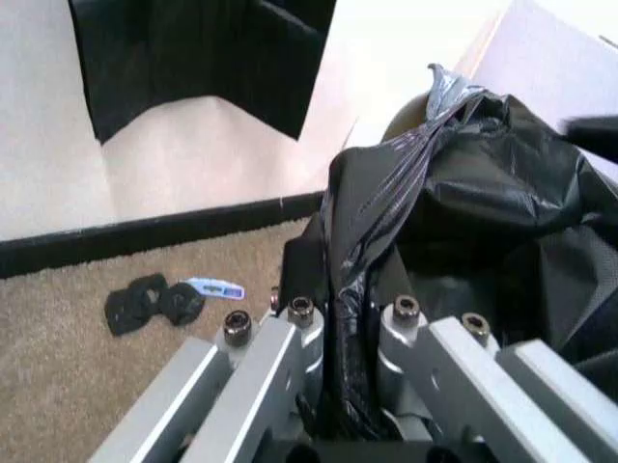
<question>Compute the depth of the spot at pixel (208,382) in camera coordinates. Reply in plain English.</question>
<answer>The spot at pixel (208,382) sits about 73 millimeters away.</answer>
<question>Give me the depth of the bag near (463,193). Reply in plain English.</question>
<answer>Roughly 134 millimeters from the viewpoint.</answer>
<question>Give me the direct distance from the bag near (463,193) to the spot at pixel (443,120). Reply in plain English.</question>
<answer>Approximately 27 millimeters.</answer>
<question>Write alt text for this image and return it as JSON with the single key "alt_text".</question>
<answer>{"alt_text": "A metal robot gripper pinching a black plastic bag above a carpeted floor, with a crumpled dark item and a small light blue and purple object lying nearby."}</answer>
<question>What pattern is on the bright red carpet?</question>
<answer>The carpet is beige-brown, not red.</answer>
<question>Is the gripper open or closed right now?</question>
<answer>Closed on black plastic</answer>
